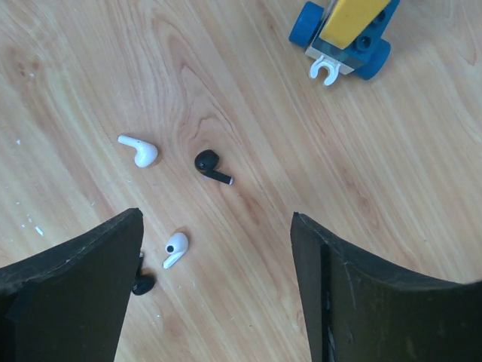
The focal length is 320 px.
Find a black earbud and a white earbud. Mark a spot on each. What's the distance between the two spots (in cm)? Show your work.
Black earbud: pixel (208, 158), depth: about 23.2 cm
White earbud: pixel (145, 148), depth: about 23.0 cm
Gap in the image plane: about 4.5 cm
Depth gap = 23.2 - 23.0 = 0.2 cm
Total distance = sqrt(gap in the image plane^2 + depth gap^2) = sqrt(4.5^2 + 0.2^2) = 4.5 cm
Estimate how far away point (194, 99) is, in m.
0.236
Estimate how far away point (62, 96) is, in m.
0.238
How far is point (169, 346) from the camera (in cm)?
26.3
